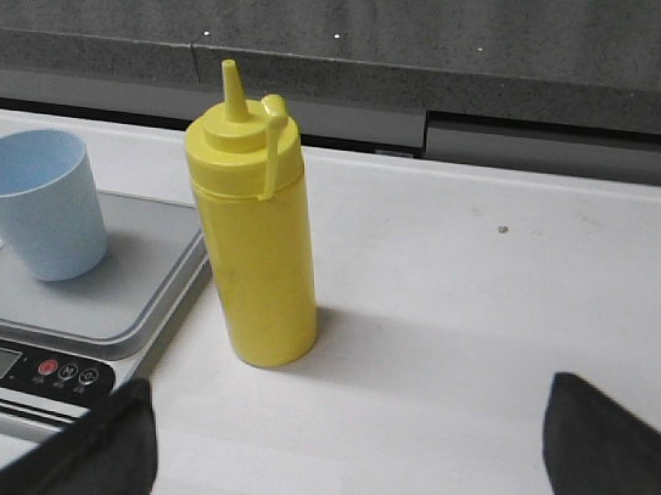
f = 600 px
**Which is horizontally closer to the left edge of the image, the cup or the bottle at <245, 158>?**
the cup

**If the arm on the image's right takes whichever of the two is further right, which does it take, the bottle at <245, 158> or the cup?**
the bottle

**Suppose someone pokes the scale at <50, 344> so it slides left in the picture; does it go away from the centre or toward the centre of the frame?**
away from the centre

